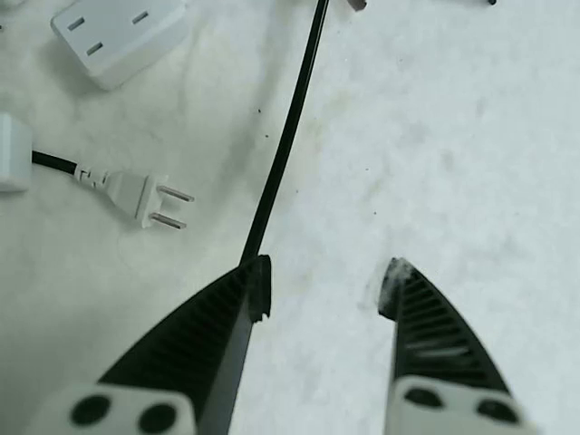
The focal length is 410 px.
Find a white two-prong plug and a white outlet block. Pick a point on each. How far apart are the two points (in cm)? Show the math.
White two-prong plug: at (136, 194), depth ~ 18.7 cm
White outlet block: at (115, 36), depth ~ 16.7 cm
Difference across the image ~ 6.3 cm
Depth difference = 18.7 - 16.7 = 2.0 cm
Distance = sqrt(difference across the image**2 + depth difference**2) = sqrt(6.3**2 + 2.0**2) = 6.6 cm
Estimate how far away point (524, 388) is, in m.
0.192
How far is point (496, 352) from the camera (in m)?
0.191
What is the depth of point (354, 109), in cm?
19.0
